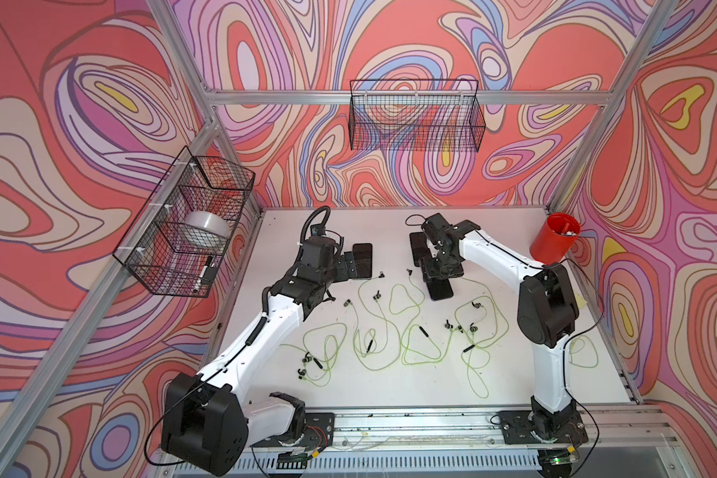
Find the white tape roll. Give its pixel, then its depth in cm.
(204, 226), 74.3 cm
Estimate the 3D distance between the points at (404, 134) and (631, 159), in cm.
65.5
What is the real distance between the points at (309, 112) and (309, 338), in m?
0.69
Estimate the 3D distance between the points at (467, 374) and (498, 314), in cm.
21.2
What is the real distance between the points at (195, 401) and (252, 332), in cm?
11.6
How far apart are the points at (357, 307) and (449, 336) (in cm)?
29.1
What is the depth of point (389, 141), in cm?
105.6
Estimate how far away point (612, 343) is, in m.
0.94
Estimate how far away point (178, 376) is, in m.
0.42
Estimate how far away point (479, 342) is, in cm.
89.4
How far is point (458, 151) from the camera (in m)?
1.09
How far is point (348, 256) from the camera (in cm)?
76.5
